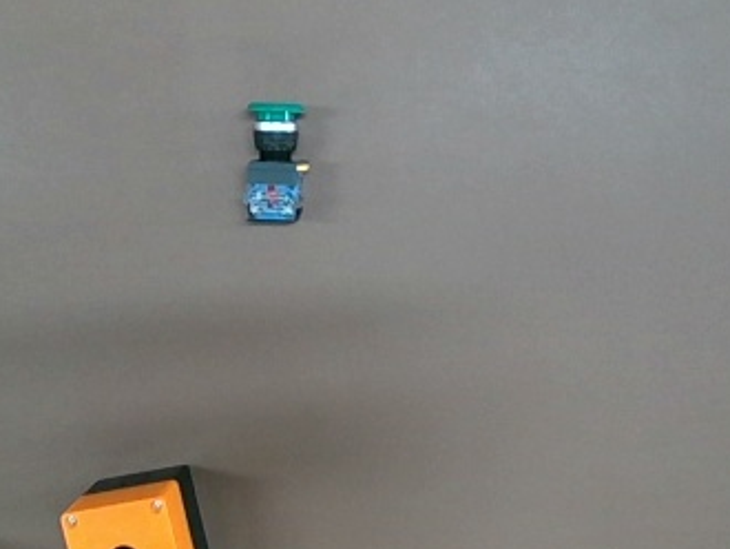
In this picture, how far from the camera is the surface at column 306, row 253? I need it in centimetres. 59.4cm
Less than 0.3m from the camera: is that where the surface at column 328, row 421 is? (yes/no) No
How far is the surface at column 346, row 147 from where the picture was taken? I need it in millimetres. 583mm
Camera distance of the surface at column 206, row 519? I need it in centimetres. 62.5cm
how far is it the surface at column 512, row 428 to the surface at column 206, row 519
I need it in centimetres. 23.0cm
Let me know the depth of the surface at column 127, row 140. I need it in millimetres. 591mm
